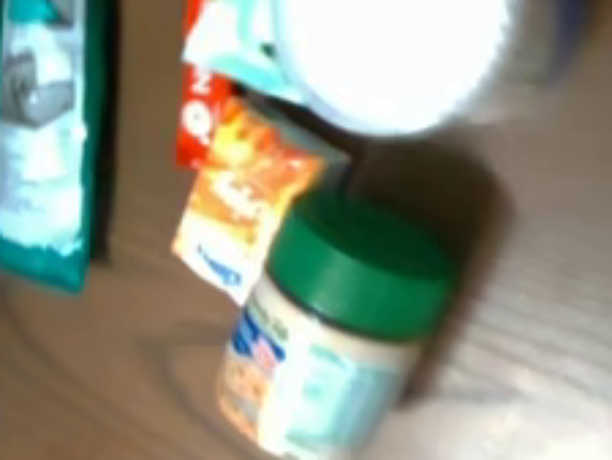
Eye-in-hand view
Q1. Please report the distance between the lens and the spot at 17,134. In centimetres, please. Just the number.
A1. 42.1

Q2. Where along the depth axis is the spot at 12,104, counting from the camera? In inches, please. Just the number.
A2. 16.5

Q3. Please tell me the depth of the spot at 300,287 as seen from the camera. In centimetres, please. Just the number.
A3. 30.1

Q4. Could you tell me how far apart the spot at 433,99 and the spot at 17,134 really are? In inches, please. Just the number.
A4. 9.6

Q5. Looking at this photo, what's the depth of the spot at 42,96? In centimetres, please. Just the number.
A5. 41.0

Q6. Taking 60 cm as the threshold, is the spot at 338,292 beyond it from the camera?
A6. no

